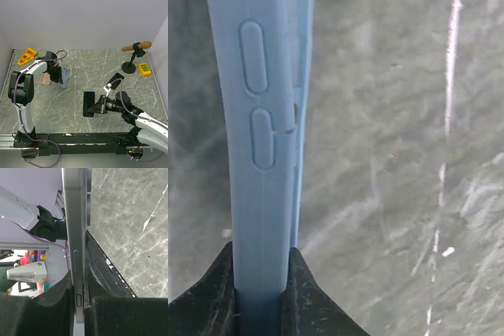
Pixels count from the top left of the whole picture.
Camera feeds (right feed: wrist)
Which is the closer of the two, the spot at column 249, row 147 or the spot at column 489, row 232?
spot at column 249, row 147
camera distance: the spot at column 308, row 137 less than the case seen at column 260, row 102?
No
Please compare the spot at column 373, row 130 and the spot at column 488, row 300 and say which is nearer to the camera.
spot at column 373, row 130
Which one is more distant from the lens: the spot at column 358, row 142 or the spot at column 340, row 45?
spot at column 358, row 142
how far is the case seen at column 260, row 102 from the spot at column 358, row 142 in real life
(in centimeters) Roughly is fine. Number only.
11
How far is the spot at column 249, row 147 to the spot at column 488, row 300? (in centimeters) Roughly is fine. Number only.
26
